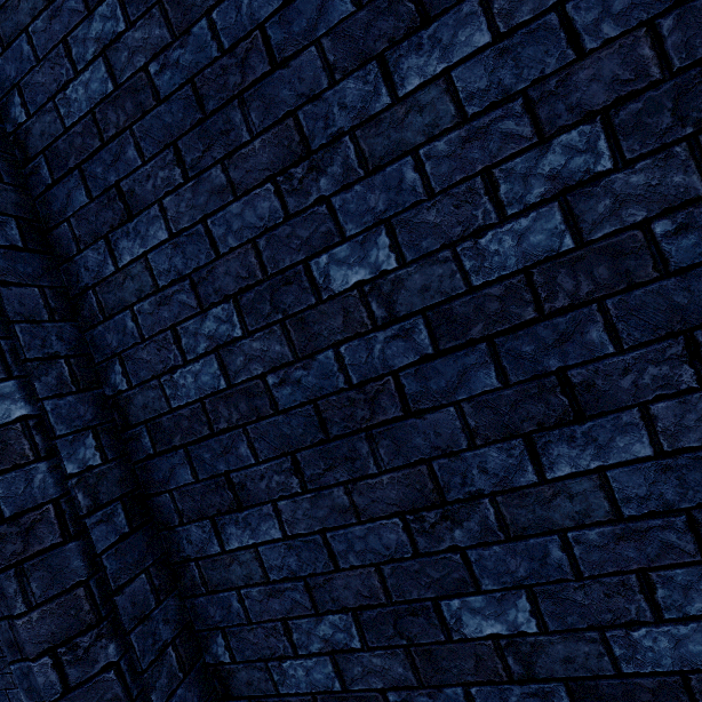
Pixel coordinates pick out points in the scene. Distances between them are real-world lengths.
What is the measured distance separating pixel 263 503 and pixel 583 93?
200cm

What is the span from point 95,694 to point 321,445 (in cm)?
140

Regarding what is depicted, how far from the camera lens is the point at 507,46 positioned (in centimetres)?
125

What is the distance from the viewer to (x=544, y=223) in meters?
1.27

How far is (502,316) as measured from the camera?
1.33 m

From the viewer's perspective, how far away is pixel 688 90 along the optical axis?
1125 mm

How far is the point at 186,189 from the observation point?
1662 millimetres

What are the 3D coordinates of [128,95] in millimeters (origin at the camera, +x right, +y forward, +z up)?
(-1035, 1705, 1187)

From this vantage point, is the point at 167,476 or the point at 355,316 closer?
the point at 355,316

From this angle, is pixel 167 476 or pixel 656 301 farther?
pixel 167 476

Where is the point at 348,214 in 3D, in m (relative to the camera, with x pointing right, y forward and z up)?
(-0.01, 1.46, 0.54)

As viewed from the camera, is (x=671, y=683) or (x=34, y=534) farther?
(x=34, y=534)

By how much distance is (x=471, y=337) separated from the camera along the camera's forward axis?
53.9 inches

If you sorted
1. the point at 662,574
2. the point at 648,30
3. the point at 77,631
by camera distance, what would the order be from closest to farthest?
the point at 648,30, the point at 662,574, the point at 77,631

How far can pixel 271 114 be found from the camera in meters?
1.51

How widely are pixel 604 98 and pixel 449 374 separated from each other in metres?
1.01

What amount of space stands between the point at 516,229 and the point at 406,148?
503 millimetres

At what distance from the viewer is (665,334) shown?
120cm

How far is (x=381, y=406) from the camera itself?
149cm

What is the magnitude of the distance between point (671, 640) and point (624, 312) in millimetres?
1151

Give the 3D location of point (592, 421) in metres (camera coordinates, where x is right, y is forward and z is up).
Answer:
(0.84, 1.28, -0.25)

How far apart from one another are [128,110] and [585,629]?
290 centimetres

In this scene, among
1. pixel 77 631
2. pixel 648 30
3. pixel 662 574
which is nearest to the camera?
pixel 648 30
